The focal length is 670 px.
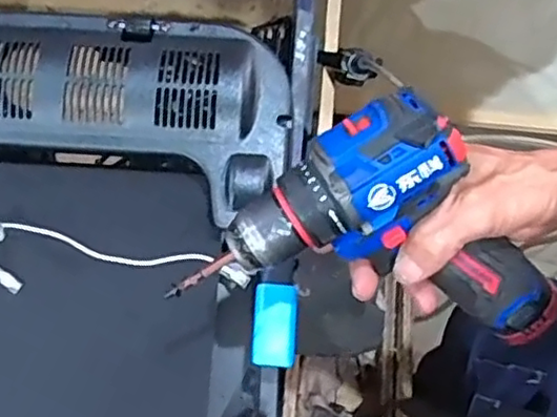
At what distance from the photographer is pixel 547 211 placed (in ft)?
1.295

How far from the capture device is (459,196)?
383 mm

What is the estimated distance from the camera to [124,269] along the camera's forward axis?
1.663ft

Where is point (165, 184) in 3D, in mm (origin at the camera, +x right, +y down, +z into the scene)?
(-89, -19, 523)

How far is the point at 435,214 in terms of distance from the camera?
0.387 meters

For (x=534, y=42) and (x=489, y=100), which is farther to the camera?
(x=489, y=100)

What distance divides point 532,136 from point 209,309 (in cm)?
106.6

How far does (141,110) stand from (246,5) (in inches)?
16.80

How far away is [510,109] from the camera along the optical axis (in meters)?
1.369

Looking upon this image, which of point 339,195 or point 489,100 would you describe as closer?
point 339,195

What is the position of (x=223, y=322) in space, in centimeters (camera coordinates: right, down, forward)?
(-4.3, 8.8, 52.0)

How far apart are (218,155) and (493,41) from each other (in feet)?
2.355

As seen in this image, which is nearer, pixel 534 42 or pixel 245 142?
pixel 245 142

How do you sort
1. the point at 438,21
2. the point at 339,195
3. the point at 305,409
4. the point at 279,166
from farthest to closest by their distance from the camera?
the point at 438,21, the point at 305,409, the point at 279,166, the point at 339,195

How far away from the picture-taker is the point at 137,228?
1.690 ft

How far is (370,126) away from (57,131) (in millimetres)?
259

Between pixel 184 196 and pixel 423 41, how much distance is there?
2.210 ft

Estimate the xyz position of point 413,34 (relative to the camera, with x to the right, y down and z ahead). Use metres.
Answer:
(0.211, -0.274, 1.044)

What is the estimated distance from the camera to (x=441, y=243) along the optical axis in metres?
0.379

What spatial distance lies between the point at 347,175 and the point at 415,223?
6.0 cm

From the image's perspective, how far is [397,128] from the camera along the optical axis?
355 millimetres

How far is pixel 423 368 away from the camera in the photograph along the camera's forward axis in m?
0.756

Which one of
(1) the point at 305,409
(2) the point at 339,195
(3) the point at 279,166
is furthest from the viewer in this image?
(1) the point at 305,409
